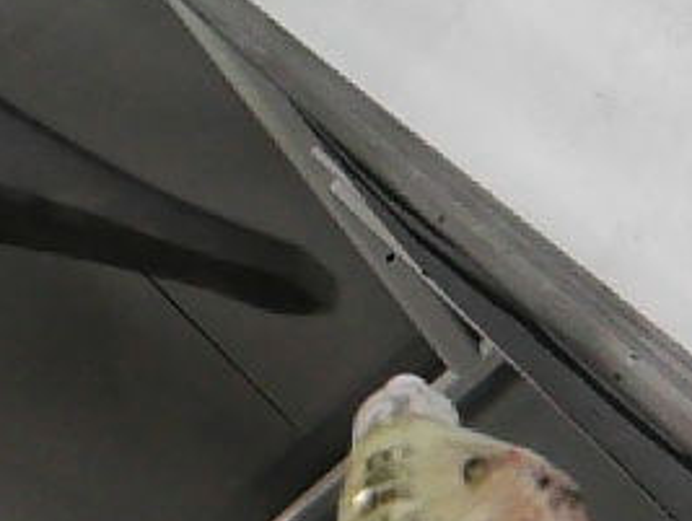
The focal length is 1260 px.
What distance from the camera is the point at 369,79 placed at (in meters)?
0.41

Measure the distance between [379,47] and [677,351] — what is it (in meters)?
0.16

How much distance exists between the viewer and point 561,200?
326mm

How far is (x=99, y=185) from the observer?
0.17 m

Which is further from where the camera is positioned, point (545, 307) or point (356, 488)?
point (545, 307)

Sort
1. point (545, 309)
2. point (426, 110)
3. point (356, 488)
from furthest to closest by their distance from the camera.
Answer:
1. point (426, 110)
2. point (545, 309)
3. point (356, 488)

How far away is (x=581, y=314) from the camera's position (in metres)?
0.32

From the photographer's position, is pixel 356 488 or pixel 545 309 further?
pixel 545 309

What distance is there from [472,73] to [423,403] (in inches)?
9.14

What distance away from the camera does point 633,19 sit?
296 millimetres

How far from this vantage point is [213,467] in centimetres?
137.9

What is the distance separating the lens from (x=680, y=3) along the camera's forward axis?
28.1 cm

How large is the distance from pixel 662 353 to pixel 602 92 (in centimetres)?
6.5

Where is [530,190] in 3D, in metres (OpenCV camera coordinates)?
(0.049, -0.019, 0.337)

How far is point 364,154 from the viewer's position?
40.7 cm

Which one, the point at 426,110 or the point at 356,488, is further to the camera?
the point at 426,110

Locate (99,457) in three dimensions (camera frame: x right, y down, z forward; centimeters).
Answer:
(-25.0, 20.1, 130.8)

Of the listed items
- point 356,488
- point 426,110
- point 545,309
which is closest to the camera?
point 356,488

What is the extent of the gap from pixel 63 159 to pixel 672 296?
16.5 cm

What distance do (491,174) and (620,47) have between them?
0.210 ft

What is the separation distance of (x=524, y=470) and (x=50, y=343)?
3.773ft

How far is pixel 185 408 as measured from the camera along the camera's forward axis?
132.4 cm

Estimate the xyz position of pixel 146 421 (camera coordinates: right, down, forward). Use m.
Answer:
(-0.204, 0.165, 1.312)
